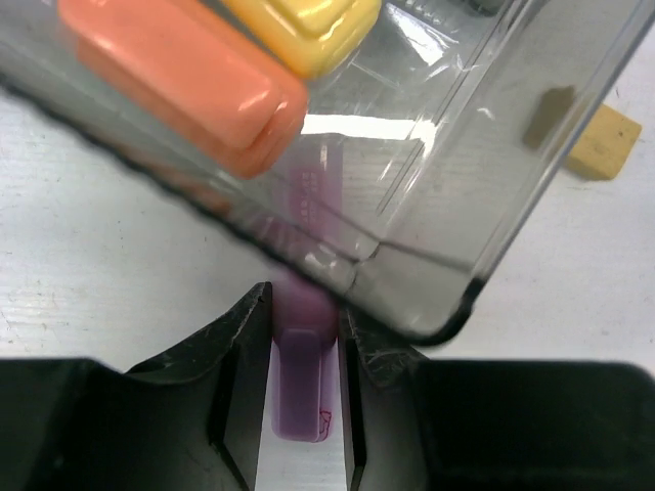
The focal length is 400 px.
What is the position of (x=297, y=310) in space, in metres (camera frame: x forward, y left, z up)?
(0.134, 0.008, -0.020)

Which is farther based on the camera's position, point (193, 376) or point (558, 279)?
point (558, 279)

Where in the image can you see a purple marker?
(300, 398)

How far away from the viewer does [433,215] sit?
15.0cm

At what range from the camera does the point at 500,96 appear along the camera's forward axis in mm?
146

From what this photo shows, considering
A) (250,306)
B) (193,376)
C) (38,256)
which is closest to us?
(193,376)

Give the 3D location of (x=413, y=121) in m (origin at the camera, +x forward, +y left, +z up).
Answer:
(0.145, -0.034, 0.046)

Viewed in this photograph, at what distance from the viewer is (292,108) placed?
2.84 inches

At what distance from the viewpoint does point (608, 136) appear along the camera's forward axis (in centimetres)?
13.8

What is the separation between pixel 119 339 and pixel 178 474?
4.11 inches

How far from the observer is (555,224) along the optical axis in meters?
0.15

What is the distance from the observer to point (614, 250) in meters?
0.16

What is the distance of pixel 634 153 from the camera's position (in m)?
0.15

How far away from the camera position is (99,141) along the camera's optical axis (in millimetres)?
139

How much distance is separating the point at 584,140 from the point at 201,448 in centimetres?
15.1

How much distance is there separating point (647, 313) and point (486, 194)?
0.09 meters

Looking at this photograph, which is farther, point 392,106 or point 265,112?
point 392,106

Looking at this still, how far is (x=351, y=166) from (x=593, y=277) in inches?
4.19
